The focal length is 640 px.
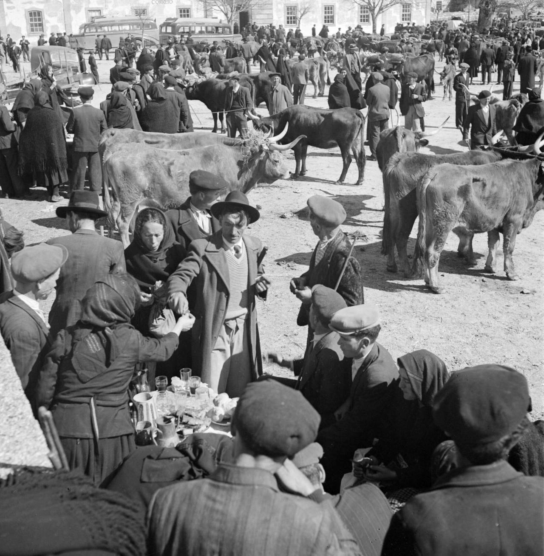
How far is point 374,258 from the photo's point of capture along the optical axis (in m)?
8.73

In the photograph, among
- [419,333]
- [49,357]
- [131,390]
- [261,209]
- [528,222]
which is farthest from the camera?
[261,209]

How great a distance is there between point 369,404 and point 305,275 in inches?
68.9

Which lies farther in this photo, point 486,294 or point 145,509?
point 486,294

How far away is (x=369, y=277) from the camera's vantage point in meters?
8.09

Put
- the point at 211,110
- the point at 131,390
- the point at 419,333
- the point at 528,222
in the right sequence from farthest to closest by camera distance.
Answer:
the point at 211,110, the point at 528,222, the point at 419,333, the point at 131,390

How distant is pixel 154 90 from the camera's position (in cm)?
1229

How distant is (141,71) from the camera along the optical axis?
21000mm

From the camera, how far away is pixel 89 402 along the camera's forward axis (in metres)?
3.05

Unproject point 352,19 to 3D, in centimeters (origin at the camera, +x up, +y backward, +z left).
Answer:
(2054, -5091, -636)

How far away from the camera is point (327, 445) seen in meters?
3.31

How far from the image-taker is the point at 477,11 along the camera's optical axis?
200 ft

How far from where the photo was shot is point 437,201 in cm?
728

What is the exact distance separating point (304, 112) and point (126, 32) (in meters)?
29.4

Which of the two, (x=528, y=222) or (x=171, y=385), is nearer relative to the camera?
(x=171, y=385)

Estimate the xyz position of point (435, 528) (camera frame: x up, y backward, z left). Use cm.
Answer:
(-77, -198, -51)

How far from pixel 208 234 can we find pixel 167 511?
3516 millimetres

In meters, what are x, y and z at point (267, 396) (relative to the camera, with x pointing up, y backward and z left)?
(-0.38, -2.05, 0.02)

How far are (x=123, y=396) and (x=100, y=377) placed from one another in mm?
167

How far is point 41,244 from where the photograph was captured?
3893mm

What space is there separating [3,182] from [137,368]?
8721 millimetres

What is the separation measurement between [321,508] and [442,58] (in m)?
36.7
